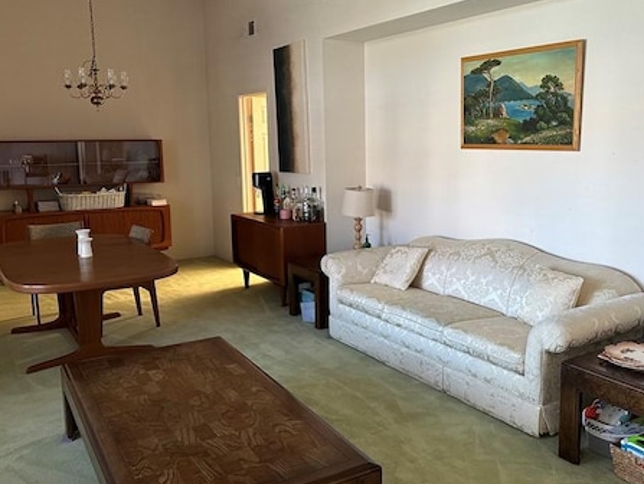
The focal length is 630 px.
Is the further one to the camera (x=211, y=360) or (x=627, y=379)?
(x=211, y=360)

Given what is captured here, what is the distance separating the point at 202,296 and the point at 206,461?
396 cm

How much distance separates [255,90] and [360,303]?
3231 mm

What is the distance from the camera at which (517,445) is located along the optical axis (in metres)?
3.02

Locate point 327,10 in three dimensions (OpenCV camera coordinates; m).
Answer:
(0.05, -1.91, 5.17)

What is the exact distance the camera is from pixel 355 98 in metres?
5.57

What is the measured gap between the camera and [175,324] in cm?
519

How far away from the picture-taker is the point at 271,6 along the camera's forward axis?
615 centimetres

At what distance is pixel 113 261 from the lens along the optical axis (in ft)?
13.9

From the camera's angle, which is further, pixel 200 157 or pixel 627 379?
pixel 200 157

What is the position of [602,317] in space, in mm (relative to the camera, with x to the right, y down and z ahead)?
(1409, 380, 3072)

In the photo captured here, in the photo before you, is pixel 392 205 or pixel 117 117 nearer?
pixel 392 205

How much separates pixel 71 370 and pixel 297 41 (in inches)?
145

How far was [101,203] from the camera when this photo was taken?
687cm

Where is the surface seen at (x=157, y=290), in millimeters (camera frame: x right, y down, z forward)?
(-1624, 478, 6397)

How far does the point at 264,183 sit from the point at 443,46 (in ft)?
7.67

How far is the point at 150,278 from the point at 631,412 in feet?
8.95

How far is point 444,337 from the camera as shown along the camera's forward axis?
3.57m

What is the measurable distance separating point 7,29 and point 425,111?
14.9 feet

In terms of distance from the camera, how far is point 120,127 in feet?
23.9

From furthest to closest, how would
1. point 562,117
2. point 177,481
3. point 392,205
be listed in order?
point 392,205
point 562,117
point 177,481

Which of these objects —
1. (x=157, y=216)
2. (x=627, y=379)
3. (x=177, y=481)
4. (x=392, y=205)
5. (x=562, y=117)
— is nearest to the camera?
(x=177, y=481)

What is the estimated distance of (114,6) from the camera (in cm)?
713
